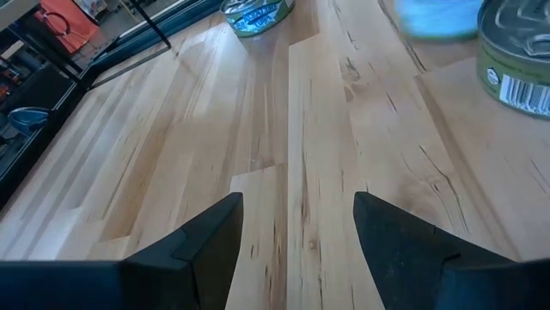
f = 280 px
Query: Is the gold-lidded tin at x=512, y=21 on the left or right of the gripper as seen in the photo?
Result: Right
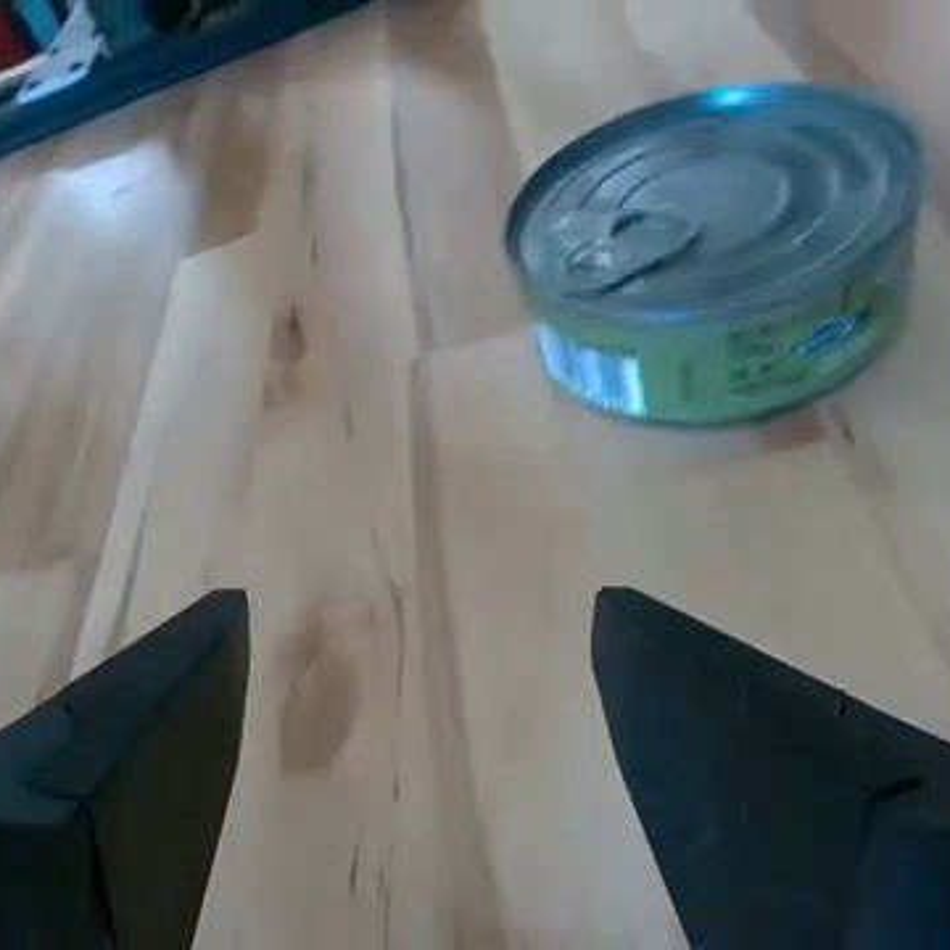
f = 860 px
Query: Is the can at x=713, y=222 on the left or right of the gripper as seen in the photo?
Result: Right
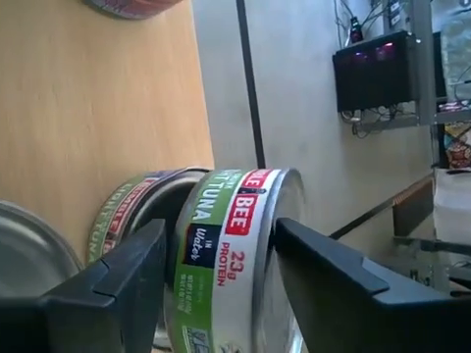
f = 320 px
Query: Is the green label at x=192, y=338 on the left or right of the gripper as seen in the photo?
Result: Left
